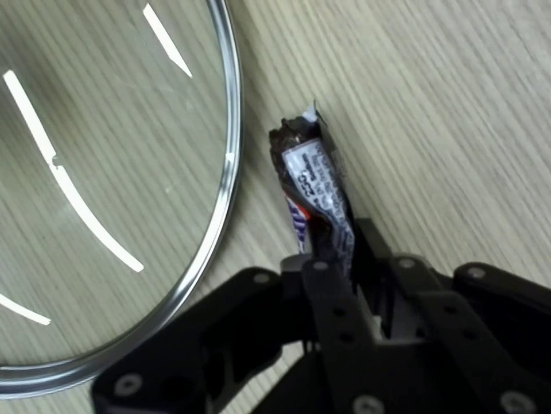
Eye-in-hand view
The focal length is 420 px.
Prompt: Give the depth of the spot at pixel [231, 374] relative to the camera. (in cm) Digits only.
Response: 10.7

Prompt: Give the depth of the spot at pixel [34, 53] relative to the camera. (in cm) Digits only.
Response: 19.7

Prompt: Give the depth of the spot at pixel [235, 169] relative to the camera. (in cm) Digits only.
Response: 18.3

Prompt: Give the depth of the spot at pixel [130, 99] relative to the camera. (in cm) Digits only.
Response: 19.3

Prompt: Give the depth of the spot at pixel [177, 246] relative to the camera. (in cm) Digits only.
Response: 19.6

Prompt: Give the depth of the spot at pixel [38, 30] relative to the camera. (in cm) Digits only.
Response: 19.6

